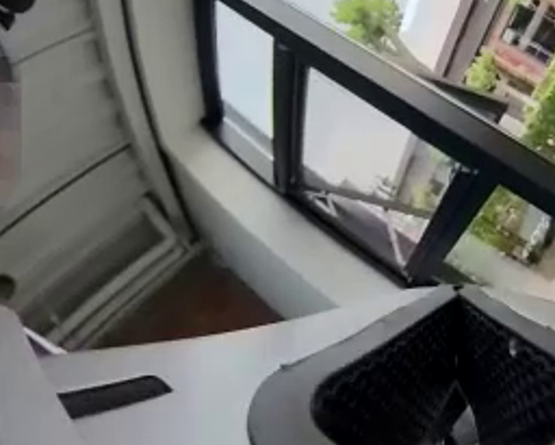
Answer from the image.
Prompt: Depth difference? the spot at pixel <198, 233> vs. the spot at pixel <465, 129>.
[a] 1.86m
[b] 3.90m
[c] 8.19m
[d] 0.88m
Response: a

Prompt: What depth would a depth sensor at the camera report for the spot at pixel <289, 289>?
[a] 0.94m
[b] 1.71m
Response: b

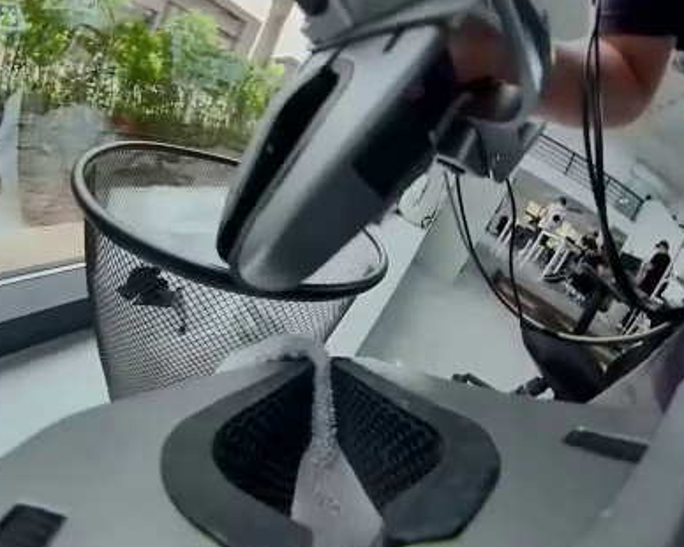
Prompt: Depth difference? the spot at pixel <89, 318> vs. the spot at pixel <464, 71>.
[a] 1.89m
[b] 0.88m
[c] 0.41m
[d] 0.19m
Response: d

Prompt: What depth would a depth sensor at the camera report for the spot at pixel <318, 29>?
[a] 0.09m
[b] 0.17m
Response: a

